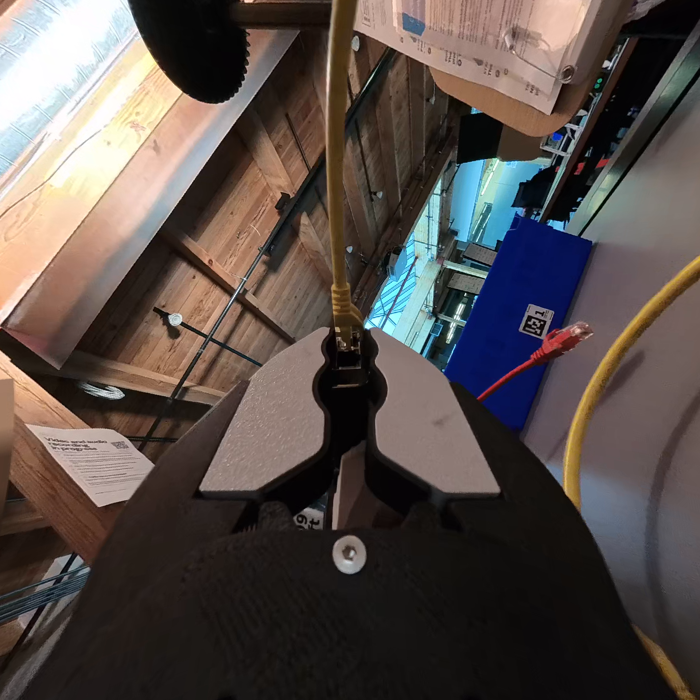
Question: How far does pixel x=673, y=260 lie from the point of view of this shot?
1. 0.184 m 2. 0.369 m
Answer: 1.

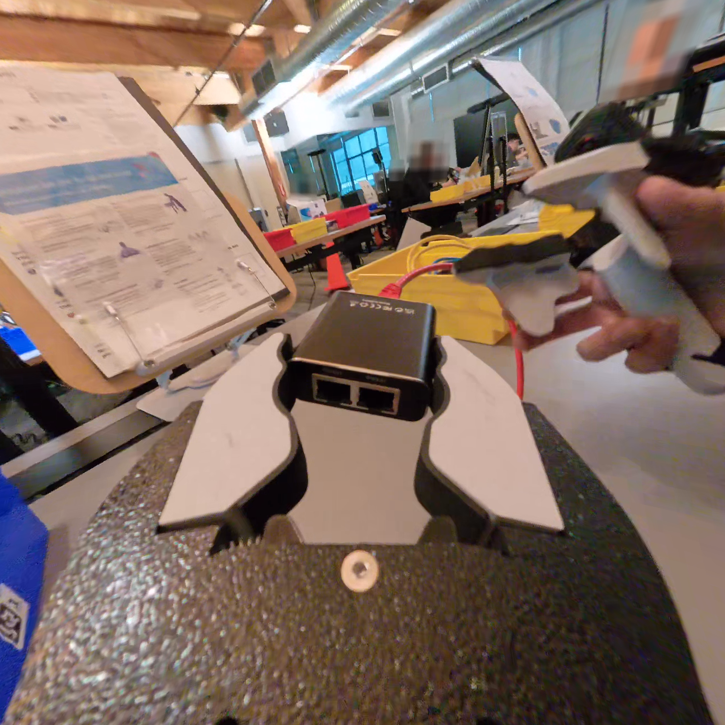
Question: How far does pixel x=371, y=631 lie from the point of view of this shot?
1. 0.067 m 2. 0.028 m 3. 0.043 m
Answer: 3.

